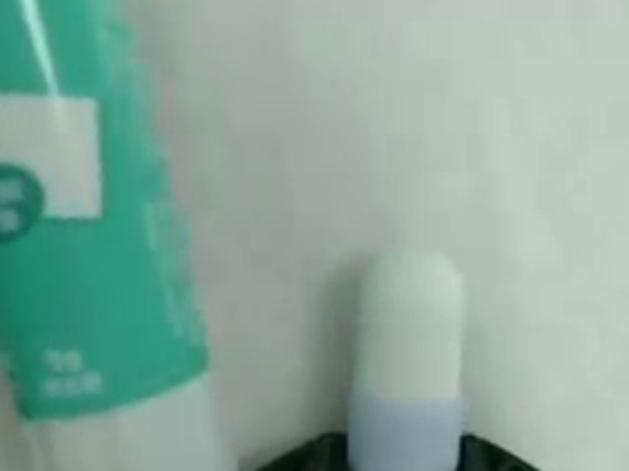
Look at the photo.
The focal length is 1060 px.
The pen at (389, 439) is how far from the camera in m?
The camera is 0.132 m from the pen at (389, 439).
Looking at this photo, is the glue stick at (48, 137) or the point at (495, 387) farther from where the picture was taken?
Looks like the point at (495, 387).
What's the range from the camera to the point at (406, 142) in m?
Maybe 0.146 m.
